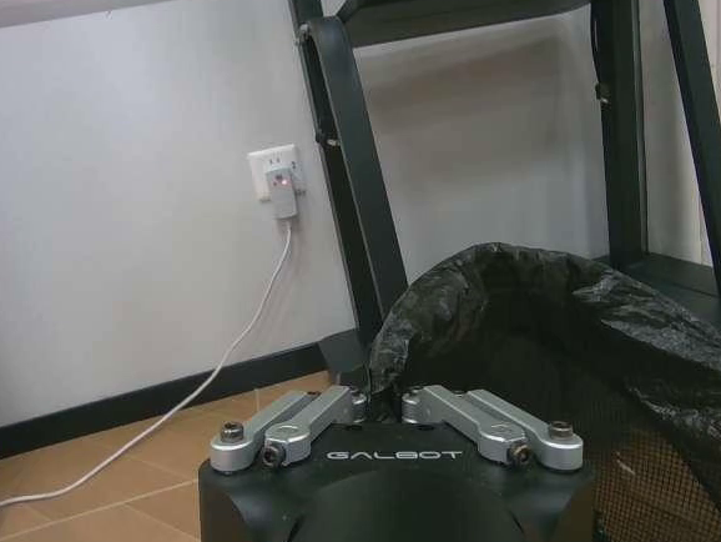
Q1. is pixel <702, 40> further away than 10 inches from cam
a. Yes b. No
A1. a

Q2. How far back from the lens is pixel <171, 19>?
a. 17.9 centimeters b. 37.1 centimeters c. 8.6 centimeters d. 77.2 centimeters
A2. d

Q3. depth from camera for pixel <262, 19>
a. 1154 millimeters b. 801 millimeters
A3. b

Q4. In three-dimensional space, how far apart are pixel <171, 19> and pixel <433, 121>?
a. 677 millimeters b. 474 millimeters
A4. b

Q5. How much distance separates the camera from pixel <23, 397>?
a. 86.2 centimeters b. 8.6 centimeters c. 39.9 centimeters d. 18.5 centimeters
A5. a

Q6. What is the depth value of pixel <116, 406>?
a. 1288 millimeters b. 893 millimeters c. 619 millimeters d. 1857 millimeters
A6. b

